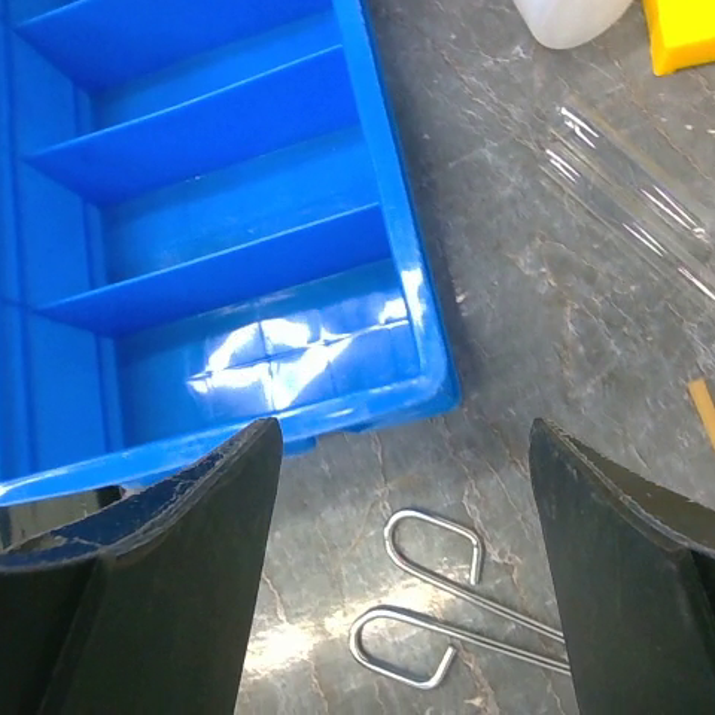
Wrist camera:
Toward the bottle in the image: is the blue divided bin at pixel (197, 264) moved up or down? up
Taking the bottle as the reference point, is the blue divided bin at pixel (197, 264) to the right or to the left in the picture? left
